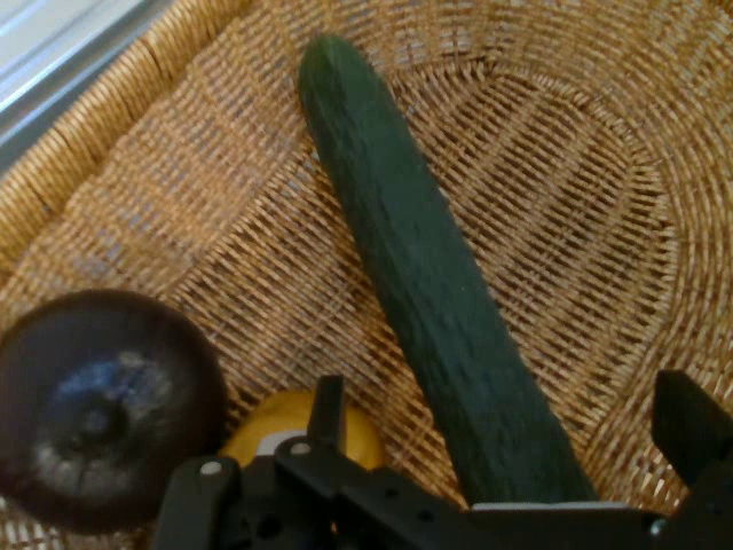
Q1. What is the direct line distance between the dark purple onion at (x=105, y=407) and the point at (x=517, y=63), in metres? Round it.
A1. roughly 0.24 m

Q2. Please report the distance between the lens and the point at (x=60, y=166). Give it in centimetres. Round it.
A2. roughly 25 cm

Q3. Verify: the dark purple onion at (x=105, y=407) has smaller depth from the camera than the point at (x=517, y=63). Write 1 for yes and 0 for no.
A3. 1

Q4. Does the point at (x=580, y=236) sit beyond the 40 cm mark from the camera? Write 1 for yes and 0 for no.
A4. 0

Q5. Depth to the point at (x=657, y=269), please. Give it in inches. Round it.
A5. roughly 11 in

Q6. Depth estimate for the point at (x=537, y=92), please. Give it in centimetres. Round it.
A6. roughly 33 cm

